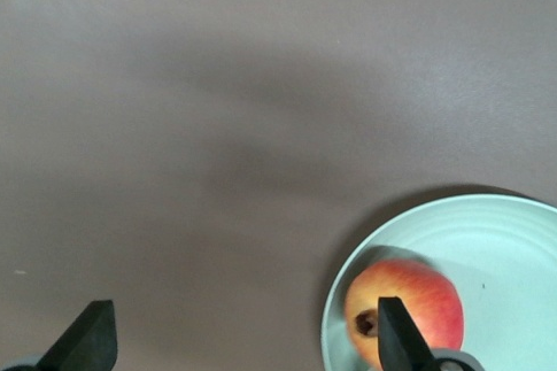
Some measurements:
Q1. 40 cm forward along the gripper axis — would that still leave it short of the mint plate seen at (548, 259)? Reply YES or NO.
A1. NO

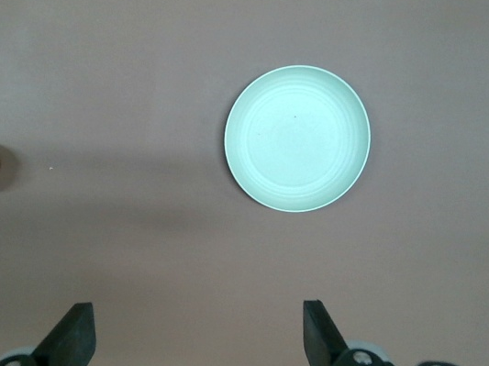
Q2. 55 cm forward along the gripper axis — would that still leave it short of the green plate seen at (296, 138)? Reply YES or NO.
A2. NO

